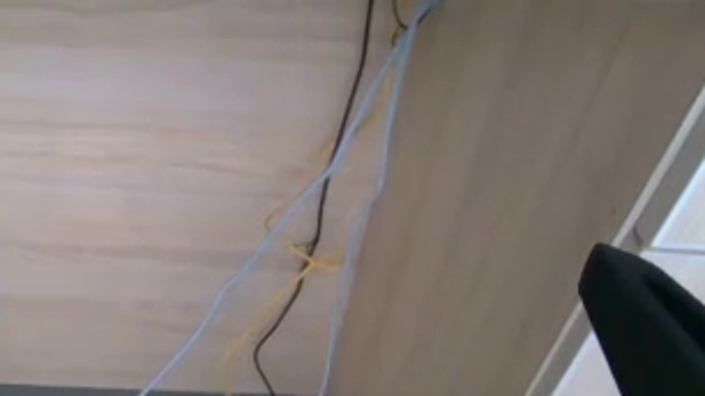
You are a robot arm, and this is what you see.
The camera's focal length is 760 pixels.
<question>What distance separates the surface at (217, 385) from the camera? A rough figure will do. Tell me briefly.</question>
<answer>1236 mm from the camera.</answer>
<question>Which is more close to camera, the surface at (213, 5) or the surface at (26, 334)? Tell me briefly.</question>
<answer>Closer: the surface at (213, 5)</answer>
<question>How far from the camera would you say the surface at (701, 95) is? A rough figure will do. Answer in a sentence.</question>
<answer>That's 374 mm.</answer>
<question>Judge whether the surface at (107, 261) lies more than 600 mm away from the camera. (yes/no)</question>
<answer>yes</answer>
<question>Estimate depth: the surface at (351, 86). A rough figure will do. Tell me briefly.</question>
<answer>Close to 914 mm.</answer>
